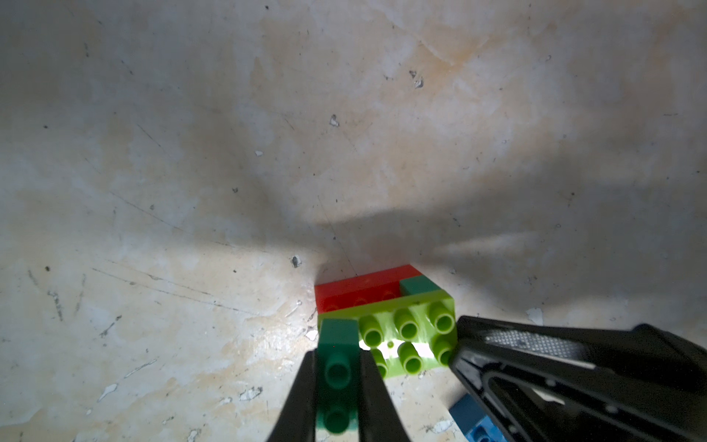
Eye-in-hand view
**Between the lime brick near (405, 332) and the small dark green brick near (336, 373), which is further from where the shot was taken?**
the lime brick

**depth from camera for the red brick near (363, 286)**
13.8 cm

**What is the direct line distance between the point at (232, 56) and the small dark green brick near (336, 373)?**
14.9 cm

